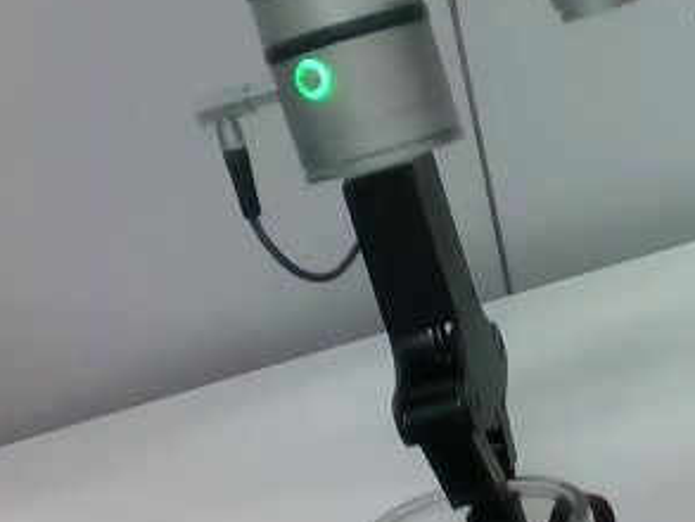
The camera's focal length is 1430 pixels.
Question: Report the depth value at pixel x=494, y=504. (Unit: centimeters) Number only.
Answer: 50.0

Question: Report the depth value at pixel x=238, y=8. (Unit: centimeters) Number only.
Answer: 83.9

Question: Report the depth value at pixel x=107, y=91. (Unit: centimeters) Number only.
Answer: 84.3

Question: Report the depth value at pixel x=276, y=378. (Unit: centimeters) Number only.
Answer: 83.9

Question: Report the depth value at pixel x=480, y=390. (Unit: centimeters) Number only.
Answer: 49.4

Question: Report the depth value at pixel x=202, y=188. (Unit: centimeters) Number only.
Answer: 86.6

